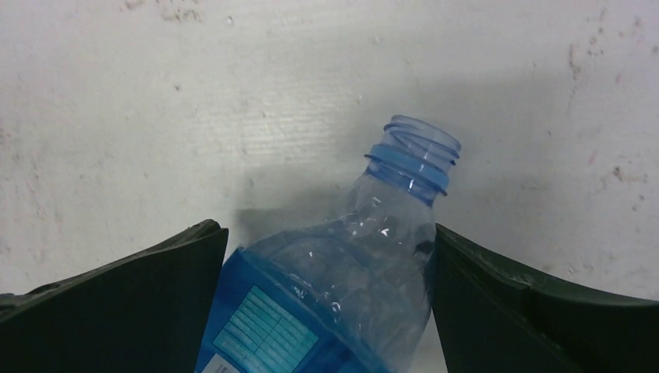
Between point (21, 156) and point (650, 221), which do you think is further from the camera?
point (21, 156)

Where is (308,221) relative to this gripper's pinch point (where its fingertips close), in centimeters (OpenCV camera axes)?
(-0.6, -0.1, 1.0)

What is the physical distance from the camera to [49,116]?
169 millimetres

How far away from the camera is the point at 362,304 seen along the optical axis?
130 mm

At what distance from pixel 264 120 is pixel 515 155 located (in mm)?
111

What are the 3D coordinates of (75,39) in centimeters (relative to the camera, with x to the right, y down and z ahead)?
(-12.2, -7.1, 16.1)

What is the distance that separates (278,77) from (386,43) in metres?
0.049

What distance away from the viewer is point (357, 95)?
14.8cm

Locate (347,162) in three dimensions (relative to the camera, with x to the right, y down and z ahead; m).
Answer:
(0.009, -0.011, 0.153)

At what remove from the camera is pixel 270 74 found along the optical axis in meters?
0.152

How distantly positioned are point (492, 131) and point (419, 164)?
0.036m

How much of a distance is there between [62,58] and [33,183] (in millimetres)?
67

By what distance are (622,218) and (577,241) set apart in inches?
0.76

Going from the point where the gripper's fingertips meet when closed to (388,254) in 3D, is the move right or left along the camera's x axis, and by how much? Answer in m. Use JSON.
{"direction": "right", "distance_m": 0.027}

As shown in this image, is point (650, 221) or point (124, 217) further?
point (124, 217)

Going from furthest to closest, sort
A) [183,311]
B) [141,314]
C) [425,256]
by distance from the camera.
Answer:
[425,256] > [183,311] > [141,314]

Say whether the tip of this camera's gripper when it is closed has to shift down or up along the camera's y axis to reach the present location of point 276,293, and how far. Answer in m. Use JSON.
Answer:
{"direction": "down", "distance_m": 0.024}

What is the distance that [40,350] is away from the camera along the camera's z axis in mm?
56

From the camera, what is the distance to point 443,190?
14.3 cm

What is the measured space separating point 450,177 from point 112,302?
0.420ft

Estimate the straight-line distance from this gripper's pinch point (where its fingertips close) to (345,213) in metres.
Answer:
0.014

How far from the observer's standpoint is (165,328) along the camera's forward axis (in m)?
0.095

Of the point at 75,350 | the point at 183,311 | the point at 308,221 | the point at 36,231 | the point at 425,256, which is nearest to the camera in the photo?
the point at 75,350

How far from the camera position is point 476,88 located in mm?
141

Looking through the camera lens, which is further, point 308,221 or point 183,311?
point 308,221

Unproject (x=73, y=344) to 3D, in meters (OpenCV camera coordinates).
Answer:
(-0.046, 0.029, 0.061)

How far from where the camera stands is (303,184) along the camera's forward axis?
0.516 ft
